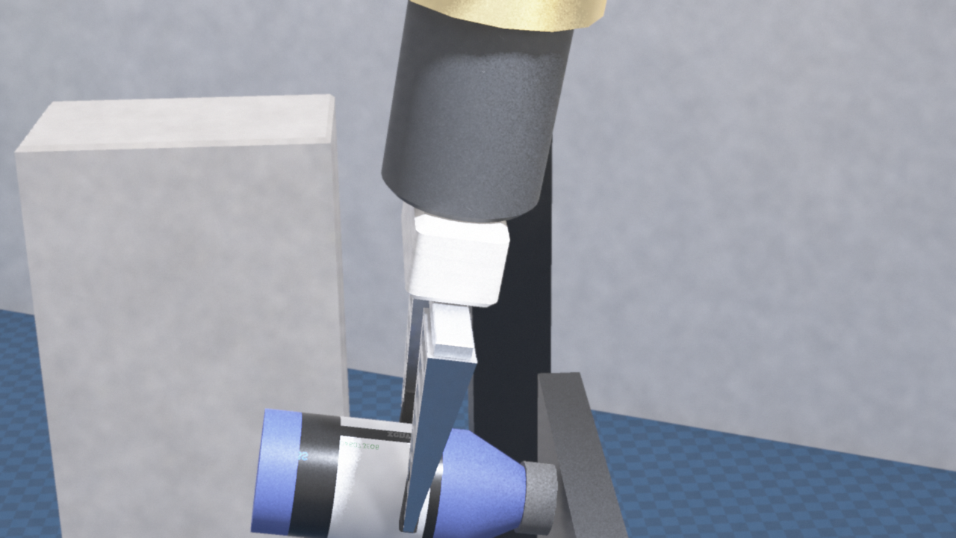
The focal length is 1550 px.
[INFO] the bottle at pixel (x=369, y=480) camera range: 62 cm
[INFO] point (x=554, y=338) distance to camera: 273 cm
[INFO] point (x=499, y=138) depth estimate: 55 cm
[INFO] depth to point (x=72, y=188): 123 cm
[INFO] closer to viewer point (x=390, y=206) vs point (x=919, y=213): point (x=919, y=213)
